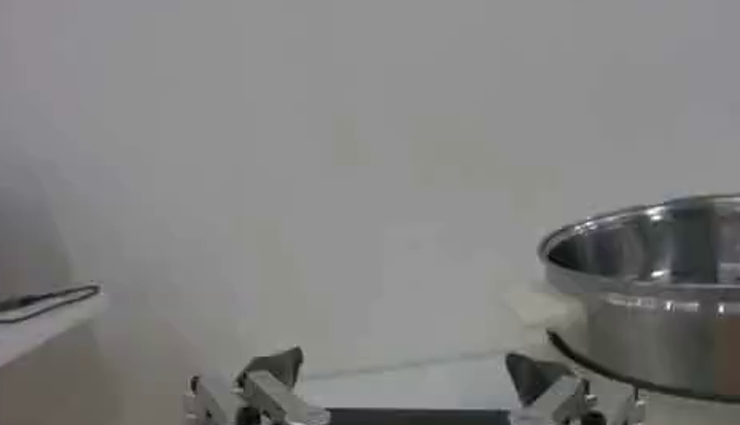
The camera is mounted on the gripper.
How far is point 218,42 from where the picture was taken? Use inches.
around 30 in
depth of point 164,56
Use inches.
around 31 in
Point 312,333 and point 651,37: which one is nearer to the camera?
point 651,37
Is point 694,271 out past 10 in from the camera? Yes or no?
yes
